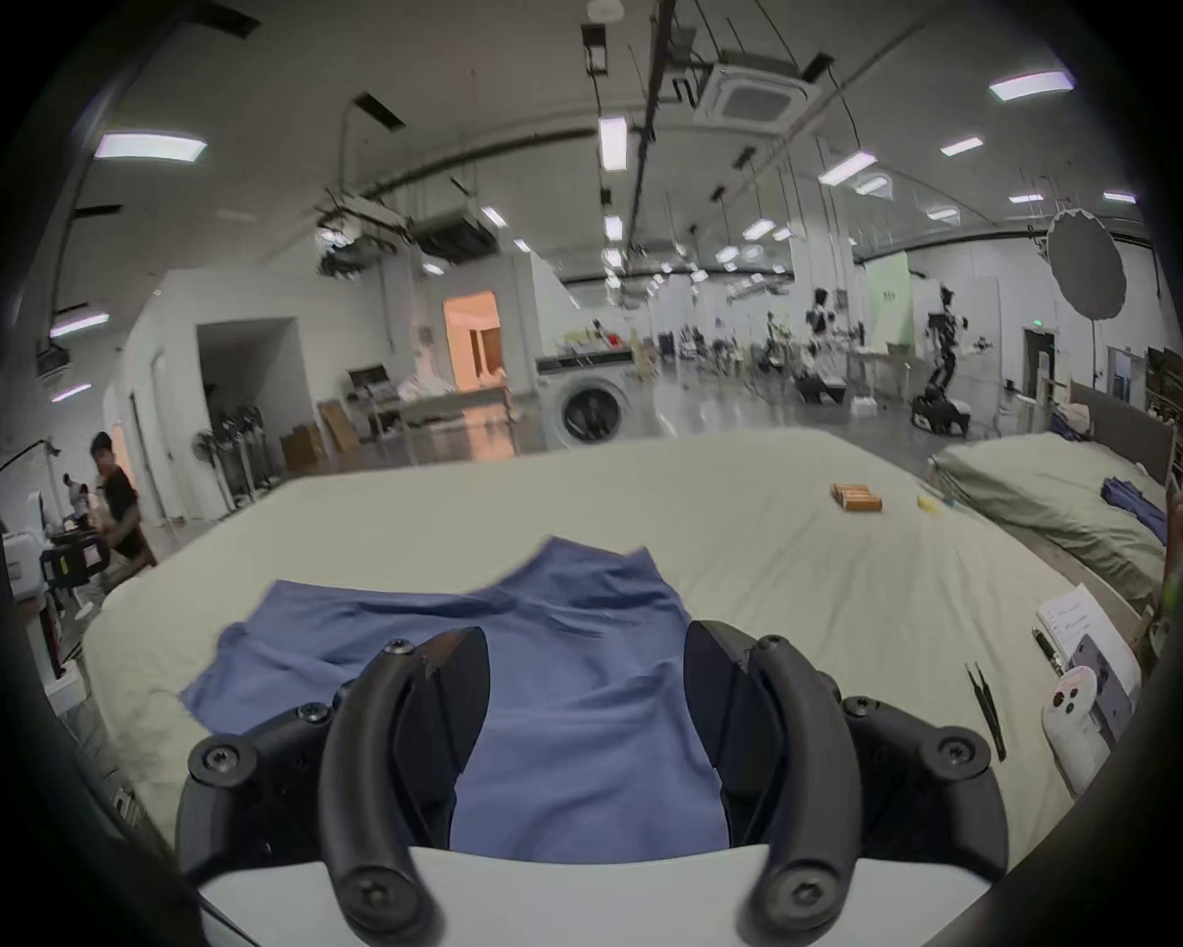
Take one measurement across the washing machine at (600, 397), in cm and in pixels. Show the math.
Actual size ≈ 61.8 cm
Edge pixels: (540, 404), (641, 393)
Size in pixels = √((641 − 540)² + (404 − 393)²) = 102 px
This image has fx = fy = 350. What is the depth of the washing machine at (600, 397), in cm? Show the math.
Distance from the camera = focal length × actual size ÷ size in pixels = 350 × 61.8 ÷ 102 = 212.1 cm
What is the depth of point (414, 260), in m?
5.698
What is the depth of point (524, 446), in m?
3.612
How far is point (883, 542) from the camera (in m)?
0.396
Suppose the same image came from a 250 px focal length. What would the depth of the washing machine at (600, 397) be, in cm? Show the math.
Distance from the camera = focal length × actual size ÷ size in pixels = 250 × 61.8 ÷ 102 = 151.5 cm
